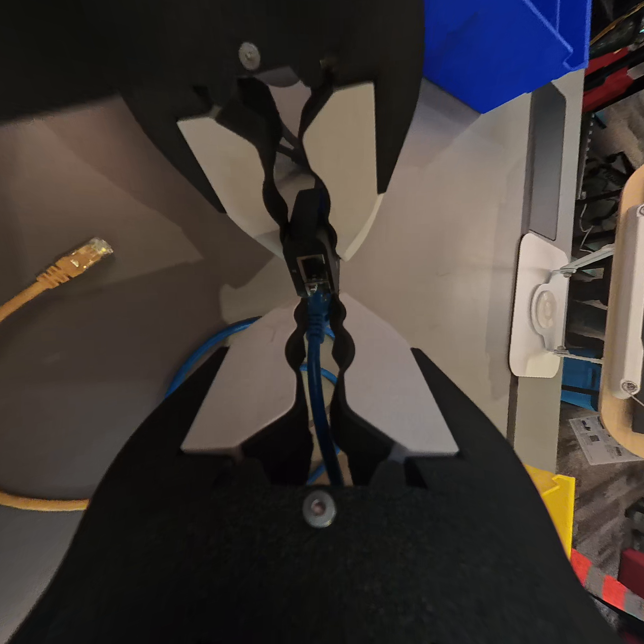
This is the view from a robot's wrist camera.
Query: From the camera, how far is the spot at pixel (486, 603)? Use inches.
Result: 1.6 inches
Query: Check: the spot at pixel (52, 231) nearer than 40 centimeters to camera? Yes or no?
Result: Yes
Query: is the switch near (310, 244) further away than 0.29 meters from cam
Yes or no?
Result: No
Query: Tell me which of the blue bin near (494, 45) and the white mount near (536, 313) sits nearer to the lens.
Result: The blue bin
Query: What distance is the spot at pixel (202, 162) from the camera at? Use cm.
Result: 10.7 centimeters
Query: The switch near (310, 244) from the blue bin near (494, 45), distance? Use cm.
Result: 32.5 centimeters
